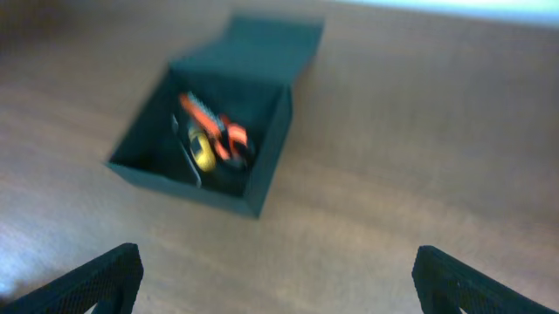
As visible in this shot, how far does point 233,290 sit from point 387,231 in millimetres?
210

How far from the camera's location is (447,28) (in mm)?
532

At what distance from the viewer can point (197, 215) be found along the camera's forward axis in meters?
0.401

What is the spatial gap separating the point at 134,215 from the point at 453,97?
53.0cm

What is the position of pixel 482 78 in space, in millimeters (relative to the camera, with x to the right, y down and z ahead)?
(344, -129, 469)

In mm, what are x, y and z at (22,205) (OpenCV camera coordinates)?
(-395, 77, 435)

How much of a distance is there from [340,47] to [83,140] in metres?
0.490

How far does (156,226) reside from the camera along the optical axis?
399mm

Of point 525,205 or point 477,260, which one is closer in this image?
point 477,260

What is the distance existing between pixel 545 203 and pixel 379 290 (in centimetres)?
24.9

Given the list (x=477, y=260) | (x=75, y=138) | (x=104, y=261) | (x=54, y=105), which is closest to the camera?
(x=104, y=261)

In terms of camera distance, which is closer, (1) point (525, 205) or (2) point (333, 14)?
(1) point (525, 205)

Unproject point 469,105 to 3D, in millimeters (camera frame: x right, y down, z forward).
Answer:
(306, -80, 446)

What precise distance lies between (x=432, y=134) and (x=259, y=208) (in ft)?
0.928

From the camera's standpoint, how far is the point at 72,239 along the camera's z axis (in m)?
0.401

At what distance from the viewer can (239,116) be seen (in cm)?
47.2

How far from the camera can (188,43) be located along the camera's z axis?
1.909 ft

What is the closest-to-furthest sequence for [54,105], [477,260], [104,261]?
[104,261] → [477,260] → [54,105]

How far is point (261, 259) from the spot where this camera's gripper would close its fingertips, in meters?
0.288

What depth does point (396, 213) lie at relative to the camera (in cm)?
37.7

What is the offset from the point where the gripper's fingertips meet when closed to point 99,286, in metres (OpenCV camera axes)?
(-0.046, -0.001, -0.021)

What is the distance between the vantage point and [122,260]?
8.4 cm

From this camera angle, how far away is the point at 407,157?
1.357 ft

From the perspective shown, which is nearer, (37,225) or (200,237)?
(200,237)

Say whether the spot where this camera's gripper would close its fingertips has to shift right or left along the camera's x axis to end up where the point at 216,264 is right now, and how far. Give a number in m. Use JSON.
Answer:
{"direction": "left", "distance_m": 0.079}

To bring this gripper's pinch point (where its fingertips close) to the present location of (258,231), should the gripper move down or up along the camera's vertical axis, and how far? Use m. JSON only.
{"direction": "down", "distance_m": 0.067}

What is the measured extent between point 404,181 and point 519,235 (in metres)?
0.146
